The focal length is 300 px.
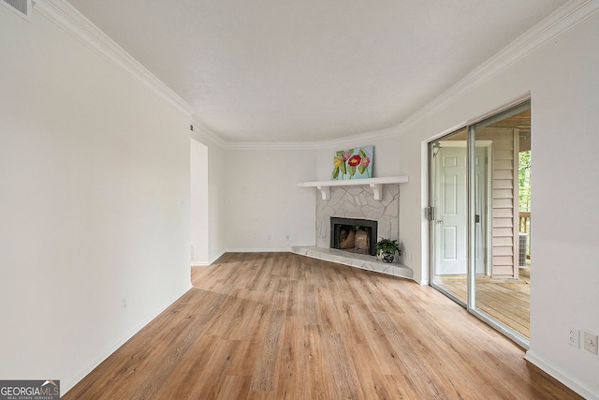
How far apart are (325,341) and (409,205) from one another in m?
2.85

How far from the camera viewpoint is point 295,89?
3326 mm

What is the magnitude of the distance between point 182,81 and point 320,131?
9.69 feet

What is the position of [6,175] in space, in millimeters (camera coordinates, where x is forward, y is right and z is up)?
(1531, -1507, 125)

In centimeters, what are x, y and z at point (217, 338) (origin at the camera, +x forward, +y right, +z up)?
(266, -73, -124)

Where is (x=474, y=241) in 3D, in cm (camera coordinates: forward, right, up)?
(319, 188, -44)

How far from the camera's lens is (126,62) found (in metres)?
2.55

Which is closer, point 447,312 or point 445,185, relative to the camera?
point 447,312

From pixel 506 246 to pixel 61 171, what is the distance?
365 cm

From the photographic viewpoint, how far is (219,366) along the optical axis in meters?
2.22

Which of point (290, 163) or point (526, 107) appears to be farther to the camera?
point (290, 163)

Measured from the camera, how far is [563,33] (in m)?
1.97

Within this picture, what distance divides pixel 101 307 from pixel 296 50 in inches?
99.4

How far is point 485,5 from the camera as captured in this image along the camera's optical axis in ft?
6.09

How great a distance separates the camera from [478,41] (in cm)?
230

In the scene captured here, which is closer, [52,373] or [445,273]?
[52,373]

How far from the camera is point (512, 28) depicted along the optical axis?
2127mm

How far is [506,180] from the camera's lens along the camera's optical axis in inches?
109

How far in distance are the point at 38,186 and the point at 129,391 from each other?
4.56 ft

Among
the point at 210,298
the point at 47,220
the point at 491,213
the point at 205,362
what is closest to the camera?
the point at 47,220

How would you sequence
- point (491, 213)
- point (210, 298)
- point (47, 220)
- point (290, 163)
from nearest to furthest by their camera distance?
point (47, 220) < point (491, 213) < point (210, 298) < point (290, 163)

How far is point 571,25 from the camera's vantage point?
192 centimetres

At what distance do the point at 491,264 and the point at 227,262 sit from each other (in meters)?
4.30
